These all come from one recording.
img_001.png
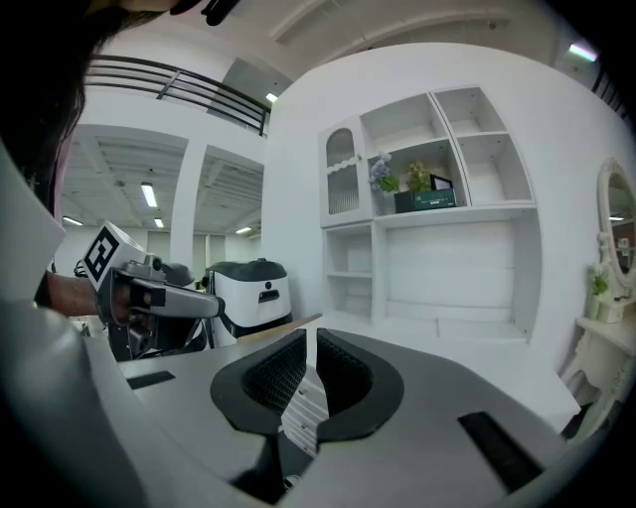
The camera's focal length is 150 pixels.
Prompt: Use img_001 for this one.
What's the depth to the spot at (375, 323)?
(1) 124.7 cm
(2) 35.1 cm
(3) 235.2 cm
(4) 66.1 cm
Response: 4

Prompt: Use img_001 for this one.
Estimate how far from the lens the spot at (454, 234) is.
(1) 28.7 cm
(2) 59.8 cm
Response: 2

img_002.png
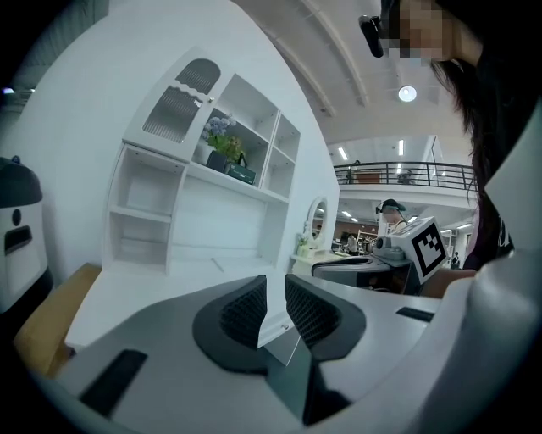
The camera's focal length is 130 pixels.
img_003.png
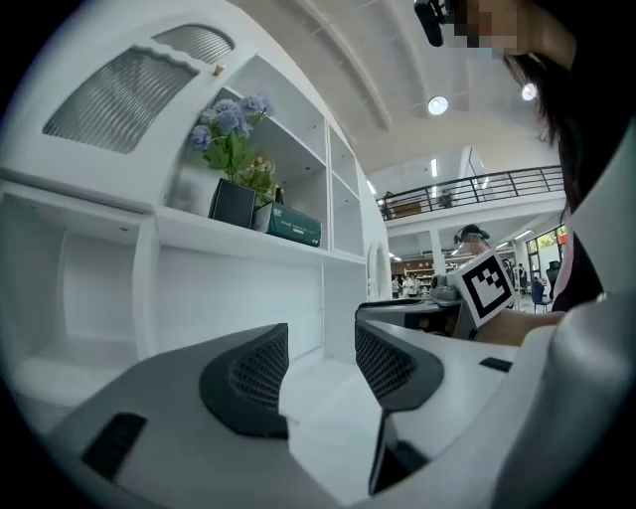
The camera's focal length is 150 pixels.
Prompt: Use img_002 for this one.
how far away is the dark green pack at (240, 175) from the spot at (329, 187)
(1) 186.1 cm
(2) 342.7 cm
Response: 1

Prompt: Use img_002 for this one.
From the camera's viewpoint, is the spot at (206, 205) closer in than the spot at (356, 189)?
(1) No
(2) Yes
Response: 2

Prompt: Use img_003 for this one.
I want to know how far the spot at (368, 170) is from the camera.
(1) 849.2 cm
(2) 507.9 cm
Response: 2

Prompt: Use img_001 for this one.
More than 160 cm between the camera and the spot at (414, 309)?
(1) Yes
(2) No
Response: 2

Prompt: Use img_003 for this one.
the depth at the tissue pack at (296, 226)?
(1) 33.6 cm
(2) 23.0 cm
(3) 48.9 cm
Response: 1

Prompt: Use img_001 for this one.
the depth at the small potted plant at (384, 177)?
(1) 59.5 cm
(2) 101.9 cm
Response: 1

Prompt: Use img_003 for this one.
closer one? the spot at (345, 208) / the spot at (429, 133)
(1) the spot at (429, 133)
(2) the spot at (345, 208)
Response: 2

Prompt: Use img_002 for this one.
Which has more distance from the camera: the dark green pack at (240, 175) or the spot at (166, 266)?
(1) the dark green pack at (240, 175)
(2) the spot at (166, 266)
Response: 1

